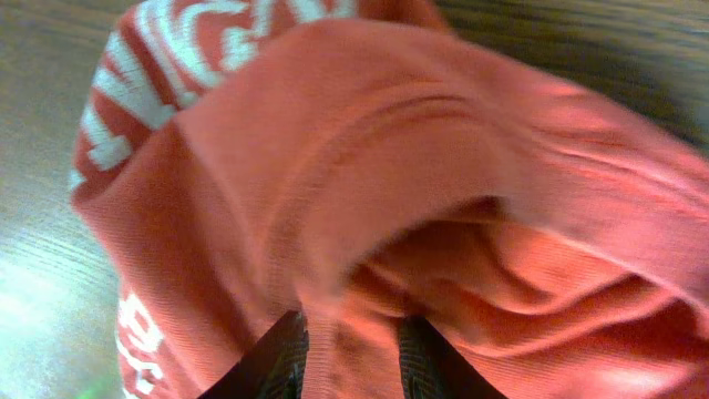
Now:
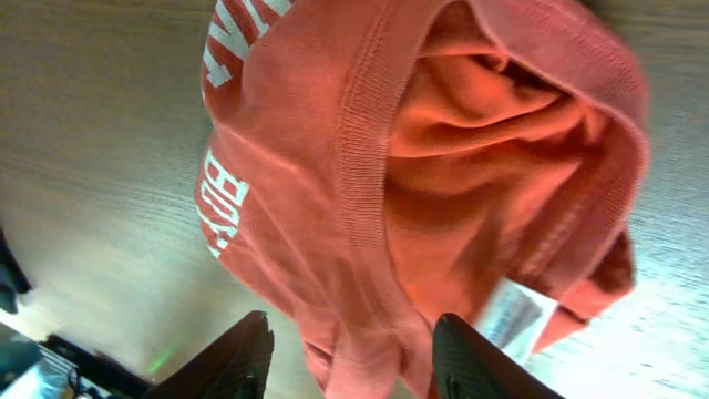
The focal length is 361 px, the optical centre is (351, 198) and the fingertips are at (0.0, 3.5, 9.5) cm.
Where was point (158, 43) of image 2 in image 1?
[44, 62]
